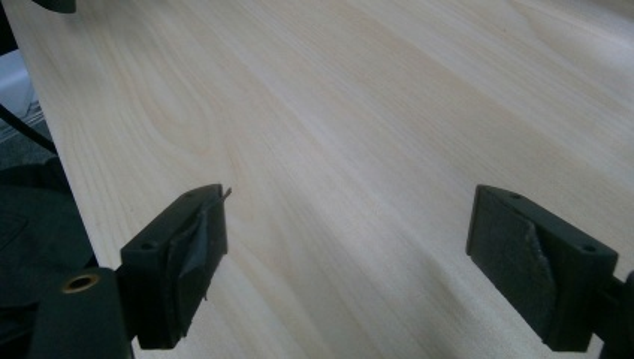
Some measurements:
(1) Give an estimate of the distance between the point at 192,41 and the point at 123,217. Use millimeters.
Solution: About 120 millimeters.
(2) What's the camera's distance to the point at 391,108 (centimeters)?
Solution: Depth: 16.3 centimeters.
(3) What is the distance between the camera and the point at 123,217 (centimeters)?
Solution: The point at 123,217 sits about 14.8 centimeters away.
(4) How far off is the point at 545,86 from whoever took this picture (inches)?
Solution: Roughly 6.3 inches from the viewpoint.
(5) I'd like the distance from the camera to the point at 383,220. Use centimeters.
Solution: Roughly 13.5 centimeters from the viewpoint.
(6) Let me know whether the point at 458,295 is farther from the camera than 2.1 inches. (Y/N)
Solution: Y
